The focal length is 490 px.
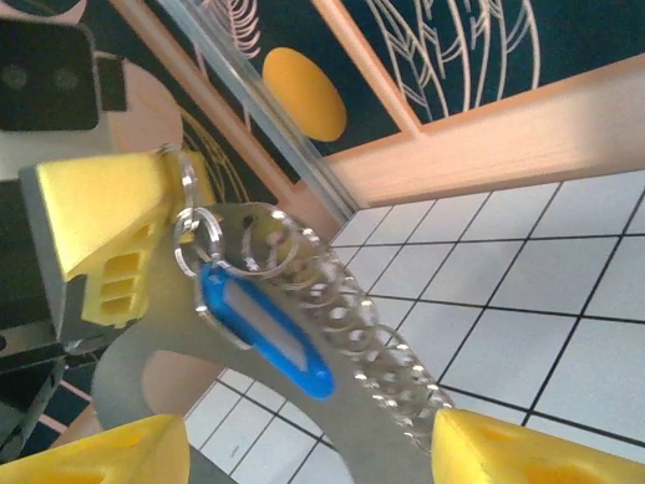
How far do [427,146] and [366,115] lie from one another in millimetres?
108

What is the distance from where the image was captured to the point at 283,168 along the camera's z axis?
91.9 cm

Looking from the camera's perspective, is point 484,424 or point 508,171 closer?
point 484,424

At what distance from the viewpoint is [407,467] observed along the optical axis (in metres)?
0.151

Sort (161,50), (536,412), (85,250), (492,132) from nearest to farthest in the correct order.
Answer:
(85,250) → (536,412) → (492,132) → (161,50)

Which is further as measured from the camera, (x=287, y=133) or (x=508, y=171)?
(x=287, y=133)

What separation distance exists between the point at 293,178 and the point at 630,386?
673mm

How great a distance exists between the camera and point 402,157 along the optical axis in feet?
2.572

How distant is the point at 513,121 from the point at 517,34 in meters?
0.111

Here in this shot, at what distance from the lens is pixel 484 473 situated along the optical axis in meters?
0.068

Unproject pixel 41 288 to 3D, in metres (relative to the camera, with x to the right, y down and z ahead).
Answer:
(-0.101, 0.017, 0.171)

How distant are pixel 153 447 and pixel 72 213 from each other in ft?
0.253

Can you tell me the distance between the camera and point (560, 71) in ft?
1.742

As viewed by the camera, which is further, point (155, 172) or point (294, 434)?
point (294, 434)

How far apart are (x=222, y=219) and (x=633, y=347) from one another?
370 mm

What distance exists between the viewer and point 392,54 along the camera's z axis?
65.2 centimetres

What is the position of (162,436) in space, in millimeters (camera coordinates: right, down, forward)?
(-26, 32, 78)

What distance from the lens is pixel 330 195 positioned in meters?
0.944

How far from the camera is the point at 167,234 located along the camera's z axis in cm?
13.4

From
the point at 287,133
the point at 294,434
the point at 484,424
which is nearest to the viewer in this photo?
the point at 484,424

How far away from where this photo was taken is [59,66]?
0.615 ft

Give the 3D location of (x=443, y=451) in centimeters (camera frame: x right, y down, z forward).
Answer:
(2.1, 3.7, 8.6)

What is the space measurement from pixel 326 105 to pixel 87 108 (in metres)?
0.646
